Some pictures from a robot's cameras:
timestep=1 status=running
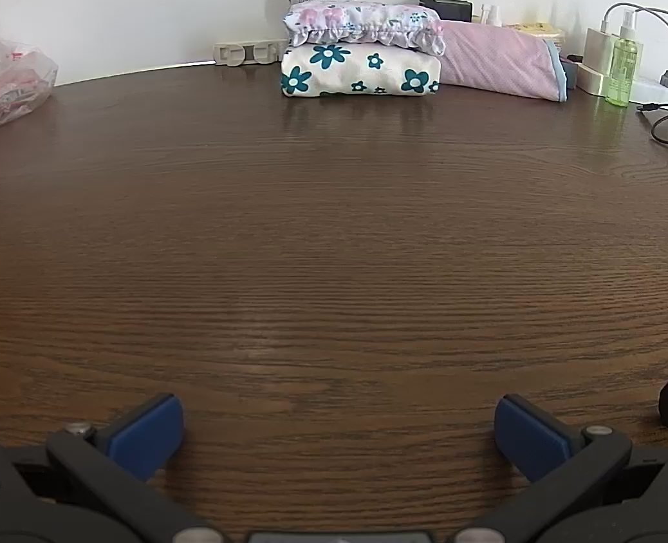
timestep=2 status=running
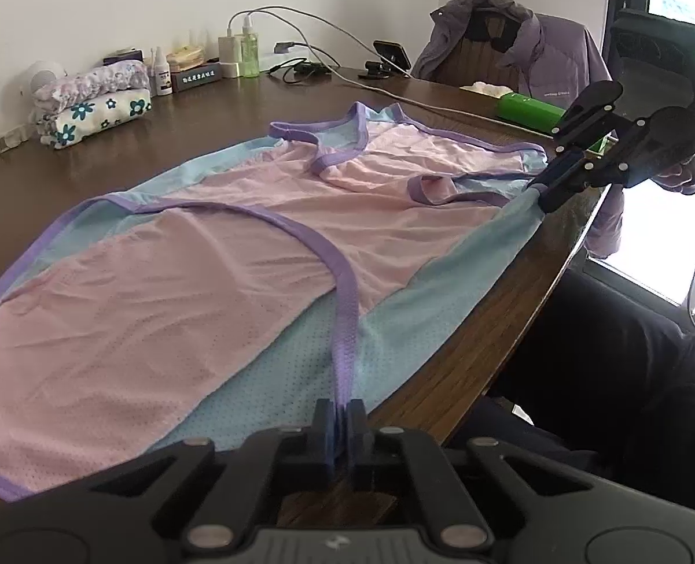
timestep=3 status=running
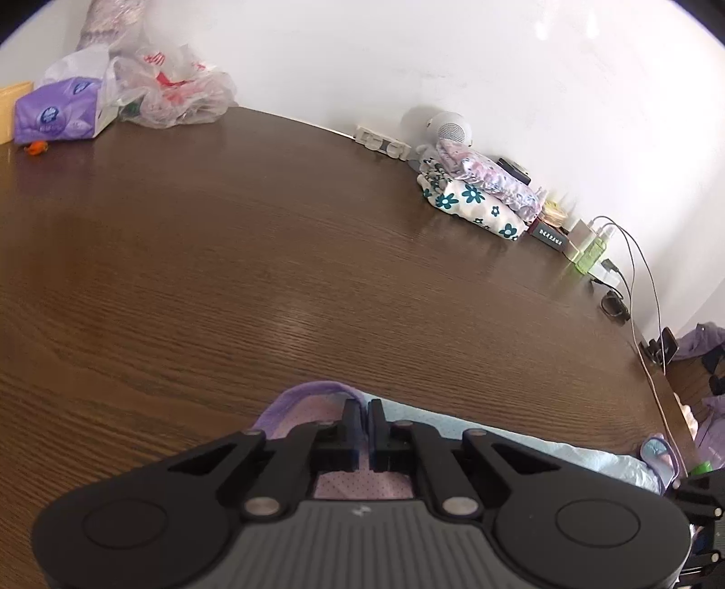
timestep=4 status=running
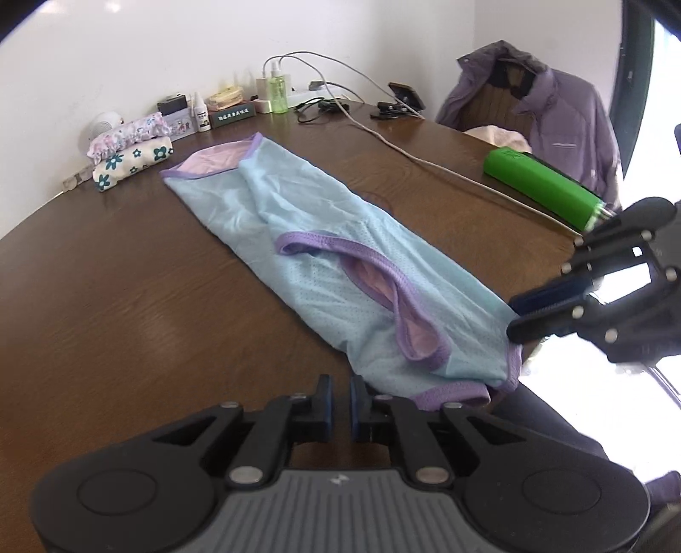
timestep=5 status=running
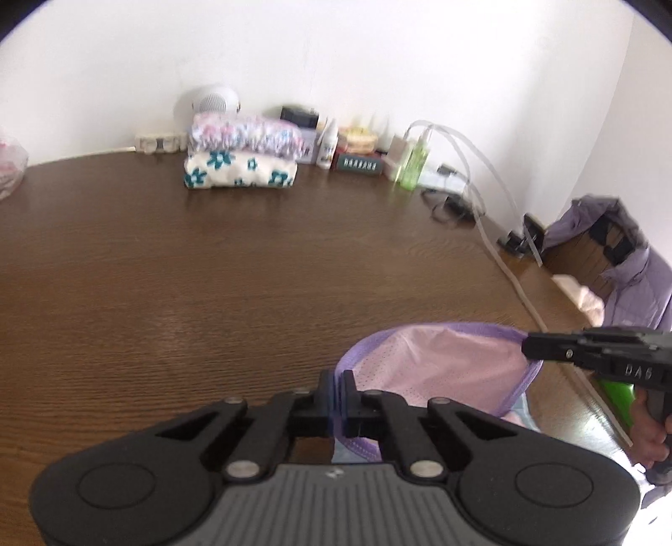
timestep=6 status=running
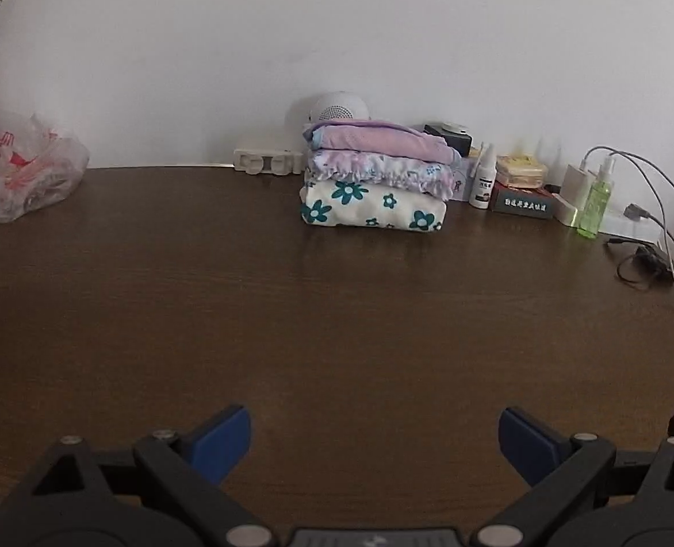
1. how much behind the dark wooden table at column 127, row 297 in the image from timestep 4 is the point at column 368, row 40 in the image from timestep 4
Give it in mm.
approximately 467 mm
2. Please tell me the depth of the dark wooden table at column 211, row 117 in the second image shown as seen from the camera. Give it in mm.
approximately 537 mm
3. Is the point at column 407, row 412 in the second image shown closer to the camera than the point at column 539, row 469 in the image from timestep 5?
no
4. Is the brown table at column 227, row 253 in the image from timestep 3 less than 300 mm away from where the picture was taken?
yes
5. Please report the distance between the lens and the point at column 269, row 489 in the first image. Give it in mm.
approximately 136 mm
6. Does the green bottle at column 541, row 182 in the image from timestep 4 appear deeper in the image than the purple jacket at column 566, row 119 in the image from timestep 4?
no
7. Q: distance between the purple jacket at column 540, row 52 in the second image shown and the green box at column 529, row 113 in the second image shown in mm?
approximately 544 mm
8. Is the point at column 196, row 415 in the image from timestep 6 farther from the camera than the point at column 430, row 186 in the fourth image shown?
no
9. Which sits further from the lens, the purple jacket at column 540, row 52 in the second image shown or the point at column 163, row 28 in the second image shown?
the purple jacket at column 540, row 52 in the second image shown
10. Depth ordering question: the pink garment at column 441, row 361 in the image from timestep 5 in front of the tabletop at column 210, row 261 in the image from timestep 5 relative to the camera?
yes
